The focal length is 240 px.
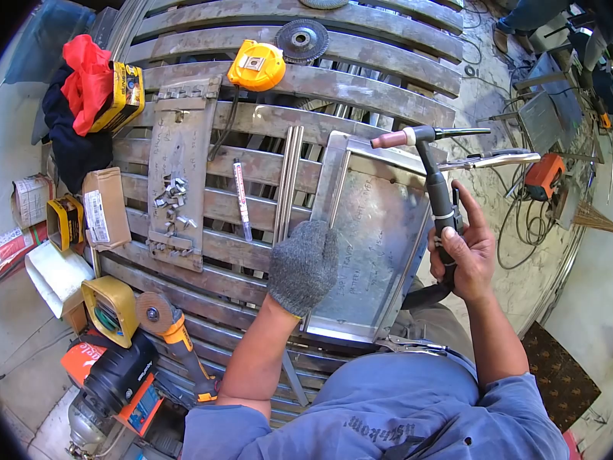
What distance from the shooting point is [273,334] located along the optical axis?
1.070 ft

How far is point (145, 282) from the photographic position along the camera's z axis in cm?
46.0

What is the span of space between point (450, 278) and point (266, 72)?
0.39 meters

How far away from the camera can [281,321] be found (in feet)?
1.07

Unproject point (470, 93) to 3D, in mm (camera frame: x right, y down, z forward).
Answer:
(943, -808, 956)

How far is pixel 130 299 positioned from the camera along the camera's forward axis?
17.42 inches

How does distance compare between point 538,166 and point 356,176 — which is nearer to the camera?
point 356,176

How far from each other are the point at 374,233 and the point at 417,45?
347mm

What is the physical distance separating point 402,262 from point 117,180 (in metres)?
0.58

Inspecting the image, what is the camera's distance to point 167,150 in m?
0.36

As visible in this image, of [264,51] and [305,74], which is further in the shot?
[305,74]

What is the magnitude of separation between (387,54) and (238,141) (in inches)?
41.18

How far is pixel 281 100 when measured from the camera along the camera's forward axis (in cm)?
88.1

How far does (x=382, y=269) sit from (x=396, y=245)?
0.154 feet

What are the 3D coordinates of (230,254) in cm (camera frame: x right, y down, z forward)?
(-13.7, 4.3, 40.7)

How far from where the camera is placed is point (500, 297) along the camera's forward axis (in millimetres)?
1319

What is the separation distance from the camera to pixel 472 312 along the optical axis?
0.28 m

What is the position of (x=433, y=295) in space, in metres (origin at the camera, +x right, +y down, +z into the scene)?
(0.203, 0.105, 0.329)

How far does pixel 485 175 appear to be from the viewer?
3.635 feet

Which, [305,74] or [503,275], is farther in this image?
[503,275]

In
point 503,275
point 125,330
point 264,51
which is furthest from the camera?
point 503,275

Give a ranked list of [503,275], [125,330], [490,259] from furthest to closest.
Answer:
[503,275] → [125,330] → [490,259]

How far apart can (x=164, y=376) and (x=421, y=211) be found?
87.5cm
